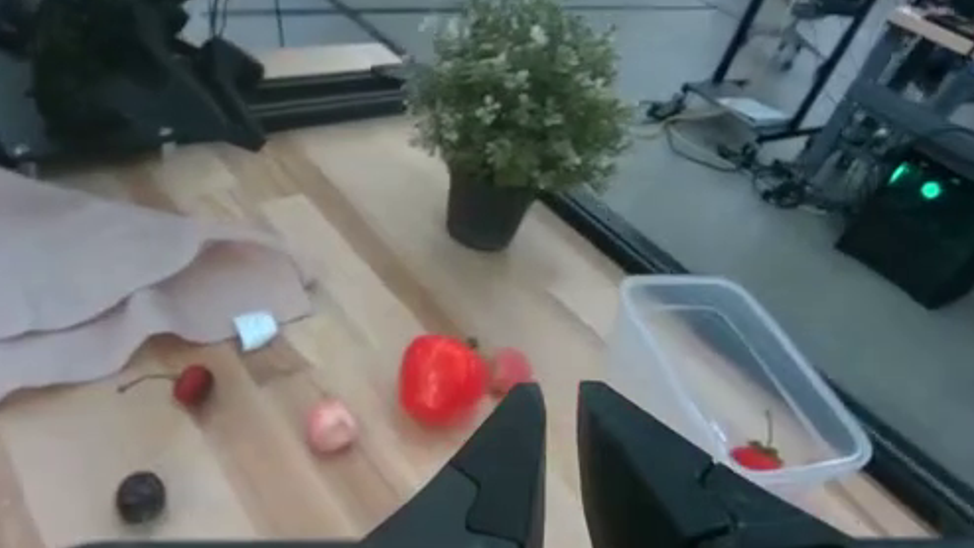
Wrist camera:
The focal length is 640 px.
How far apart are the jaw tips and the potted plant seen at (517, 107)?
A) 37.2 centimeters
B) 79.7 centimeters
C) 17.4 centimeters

A

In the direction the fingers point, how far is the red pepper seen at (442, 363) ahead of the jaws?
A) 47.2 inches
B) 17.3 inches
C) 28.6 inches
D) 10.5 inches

D

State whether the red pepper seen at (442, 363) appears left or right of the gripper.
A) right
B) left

B

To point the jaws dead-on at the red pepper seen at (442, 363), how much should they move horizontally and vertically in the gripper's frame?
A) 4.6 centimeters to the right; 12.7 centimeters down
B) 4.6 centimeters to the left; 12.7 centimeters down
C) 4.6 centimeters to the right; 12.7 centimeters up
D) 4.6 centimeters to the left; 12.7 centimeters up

B

